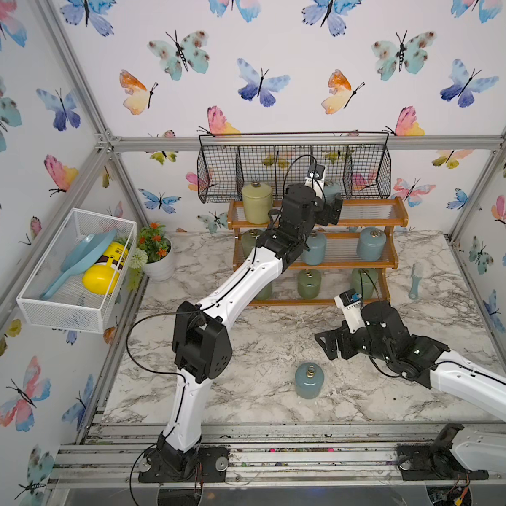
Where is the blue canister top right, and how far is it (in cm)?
(309, 378), 80.5 cm
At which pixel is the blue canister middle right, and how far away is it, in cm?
(370, 243), 91.6 cm
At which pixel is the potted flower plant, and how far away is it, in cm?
(153, 256), 103.3 cm
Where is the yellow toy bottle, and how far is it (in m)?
(103, 276), 0.710 m
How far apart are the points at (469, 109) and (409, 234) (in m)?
0.478
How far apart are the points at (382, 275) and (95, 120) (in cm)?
97.3
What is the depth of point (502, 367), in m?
0.910
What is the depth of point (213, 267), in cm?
114.5
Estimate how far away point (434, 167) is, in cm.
103.6
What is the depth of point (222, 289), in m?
0.561
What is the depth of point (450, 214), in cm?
117.6
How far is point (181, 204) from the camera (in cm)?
114.7
